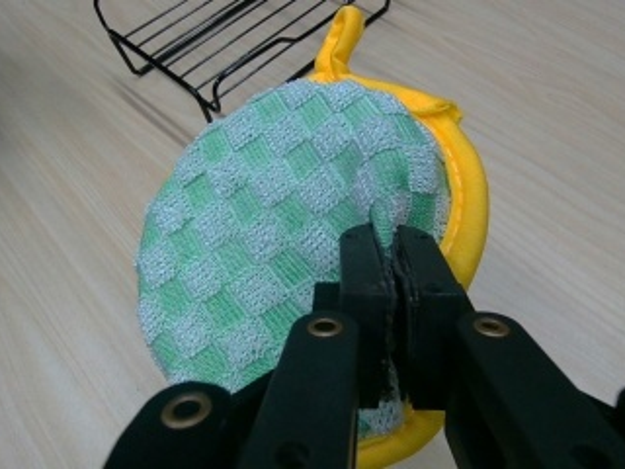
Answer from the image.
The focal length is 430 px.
Q: Locate a checked cloth with one point.
A: (282, 225)
